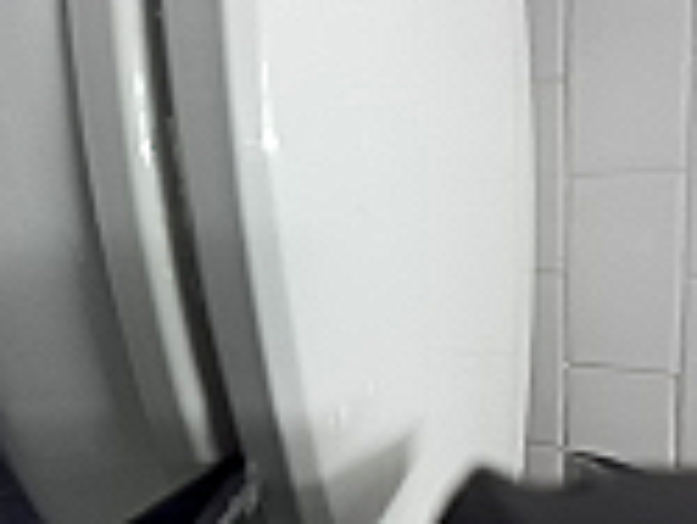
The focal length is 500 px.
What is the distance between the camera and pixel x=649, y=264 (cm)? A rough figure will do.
approximately 45 centimetres
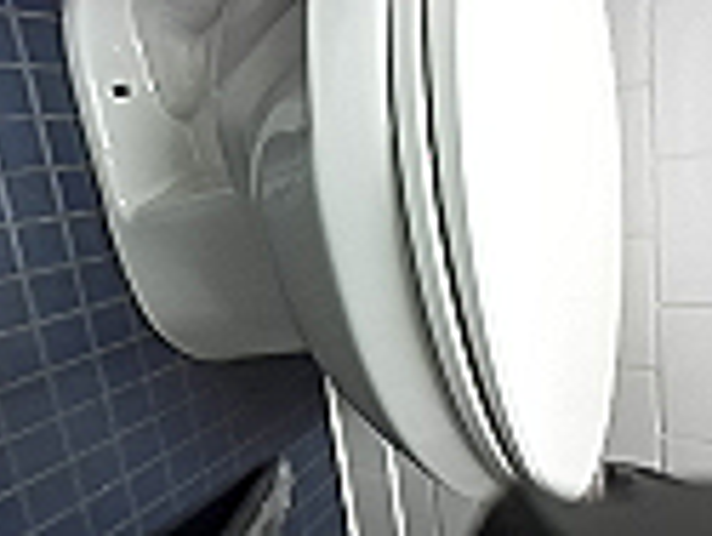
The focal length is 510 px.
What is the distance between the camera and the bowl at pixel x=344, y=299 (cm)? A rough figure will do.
approximately 32 centimetres
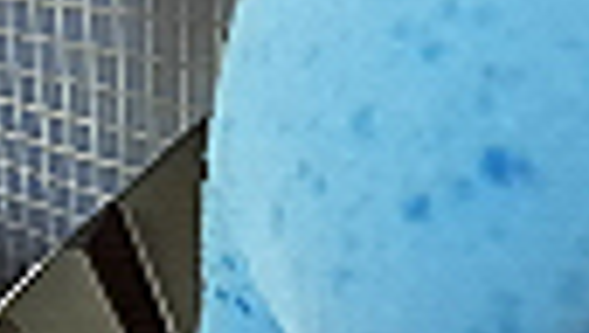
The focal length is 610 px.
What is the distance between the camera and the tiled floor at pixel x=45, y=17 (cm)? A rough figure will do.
approximately 81 centimetres
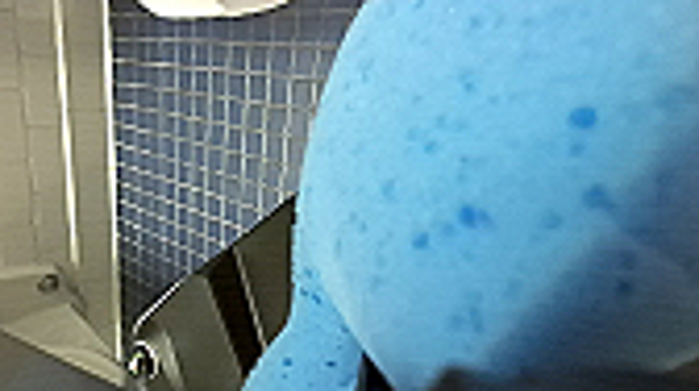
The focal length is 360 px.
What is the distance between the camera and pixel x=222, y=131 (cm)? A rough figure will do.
approximately 75 centimetres
